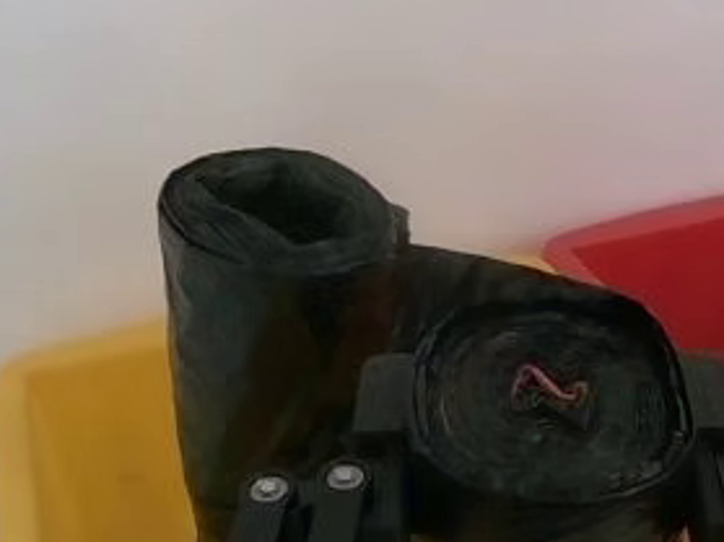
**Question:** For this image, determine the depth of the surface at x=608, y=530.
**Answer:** Relative to the camera, the surface at x=608, y=530 sits at a depth of 14.9 cm.

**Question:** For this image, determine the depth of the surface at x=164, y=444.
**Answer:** Relative to the camera, the surface at x=164, y=444 sits at a depth of 34.8 cm.

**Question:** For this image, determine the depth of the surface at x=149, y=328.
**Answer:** Relative to the camera, the surface at x=149, y=328 sits at a depth of 34.0 cm.

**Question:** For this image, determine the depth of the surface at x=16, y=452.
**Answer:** Relative to the camera, the surface at x=16, y=452 sits at a depth of 30.4 cm.

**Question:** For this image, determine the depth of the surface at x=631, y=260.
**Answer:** Relative to the camera, the surface at x=631, y=260 sits at a depth of 38.2 cm.

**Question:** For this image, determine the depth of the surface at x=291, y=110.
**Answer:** Relative to the camera, the surface at x=291, y=110 sits at a depth of 31.7 cm.

